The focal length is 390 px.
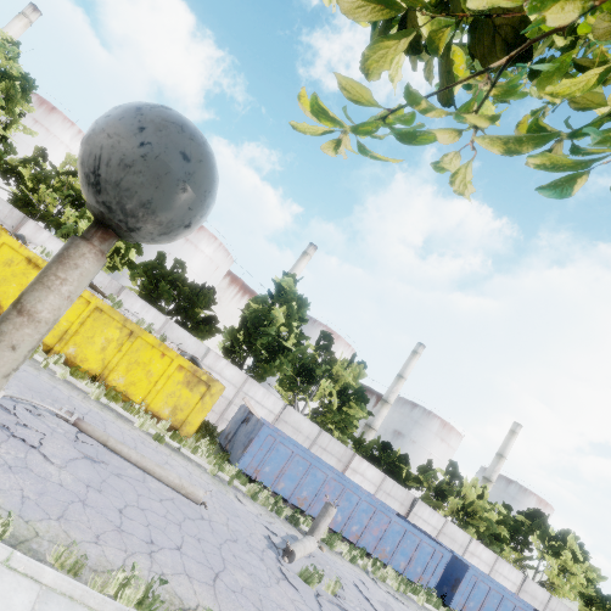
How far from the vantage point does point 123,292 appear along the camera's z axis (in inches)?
812

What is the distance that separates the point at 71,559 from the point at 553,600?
3912cm

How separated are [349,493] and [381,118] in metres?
18.5

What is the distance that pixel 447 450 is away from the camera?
64.3m

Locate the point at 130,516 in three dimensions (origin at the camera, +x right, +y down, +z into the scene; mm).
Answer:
(-3181, 3840, 6716)

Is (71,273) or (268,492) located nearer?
(71,273)

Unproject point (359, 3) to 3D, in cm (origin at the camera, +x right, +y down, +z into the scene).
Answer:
(12, -70, 94)

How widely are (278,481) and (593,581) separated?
36.8 meters

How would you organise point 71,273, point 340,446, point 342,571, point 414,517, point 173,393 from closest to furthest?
point 71,273
point 342,571
point 173,393
point 340,446
point 414,517

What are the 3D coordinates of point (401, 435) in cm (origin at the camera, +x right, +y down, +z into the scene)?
(1535, 2126, 6436)

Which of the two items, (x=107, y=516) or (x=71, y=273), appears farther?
(x=107, y=516)

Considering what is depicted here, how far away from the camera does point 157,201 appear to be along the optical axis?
0.81m

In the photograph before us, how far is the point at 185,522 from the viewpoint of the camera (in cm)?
805

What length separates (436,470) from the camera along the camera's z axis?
3234 cm

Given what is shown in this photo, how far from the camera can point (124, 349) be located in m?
13.9

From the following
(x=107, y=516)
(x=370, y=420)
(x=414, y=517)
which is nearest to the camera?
(x=107, y=516)

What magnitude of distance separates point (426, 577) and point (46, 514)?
19160 mm

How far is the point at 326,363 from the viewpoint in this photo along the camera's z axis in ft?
105

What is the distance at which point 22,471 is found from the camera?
5.71m

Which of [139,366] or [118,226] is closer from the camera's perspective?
[118,226]

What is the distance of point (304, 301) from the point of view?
26.9 meters

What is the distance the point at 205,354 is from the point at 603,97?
2212cm

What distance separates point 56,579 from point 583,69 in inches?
251
